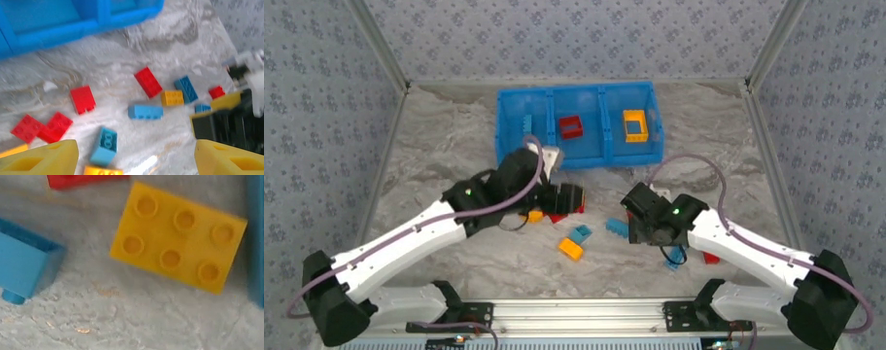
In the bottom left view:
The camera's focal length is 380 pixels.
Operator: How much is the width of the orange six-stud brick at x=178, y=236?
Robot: 3.1 cm.
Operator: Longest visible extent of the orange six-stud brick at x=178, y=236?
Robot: 4.7 cm.
